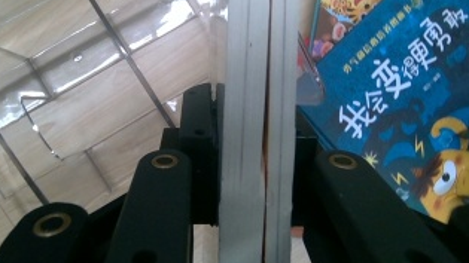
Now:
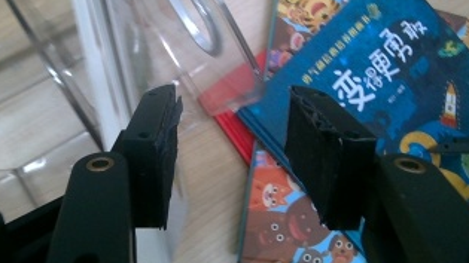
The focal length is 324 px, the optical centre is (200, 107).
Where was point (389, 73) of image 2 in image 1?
[426, 62]
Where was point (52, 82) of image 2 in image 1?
[112, 71]
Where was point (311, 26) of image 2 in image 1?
[353, 16]
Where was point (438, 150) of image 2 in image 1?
[467, 135]
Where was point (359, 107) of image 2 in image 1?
[395, 95]
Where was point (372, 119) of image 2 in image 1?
[407, 106]
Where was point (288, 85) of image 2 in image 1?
[327, 75]
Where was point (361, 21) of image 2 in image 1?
[402, 11]
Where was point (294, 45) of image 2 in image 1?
[335, 35]
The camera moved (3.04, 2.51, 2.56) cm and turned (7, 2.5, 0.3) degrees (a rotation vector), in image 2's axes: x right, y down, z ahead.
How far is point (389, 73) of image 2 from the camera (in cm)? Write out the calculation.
Match in image 1: (426, 62)
Lens distortion: small
Without the rotation = (426, 62) rotated by (-7, -2.5, -0.3) degrees = (403, 101)
Shift in y = 101 - 73 = 28 px
Pixels from centre = 101 - 107 = -6 px
Depth = (focal length × move down - pixels from centre × move ahead) / shift = (324 × 2.51 - (-6) × 2.56) / 28 = (813.24 - (-15.36)) / 28 = 828.6 / 28 = 29.6 cm
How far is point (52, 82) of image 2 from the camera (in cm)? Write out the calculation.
Match in image 1: (112, 71)
Lens distortion: small
Without the rotation = (112, 71) rotated by (-7, -2.5, -0.3) degrees = (97, 111)
Shift in x = 97 - 52 = 45 px
Pixels from centre = 97 - 200 = -103 px
Depth = (focal length × move right - pixels from centre × move ahead) / shift = (324 × 3.04 - (-103) × 2.56) / 45 = (984.96 - (-263.68)) / 45 = 1248.64 / 45 = 27.7 cm
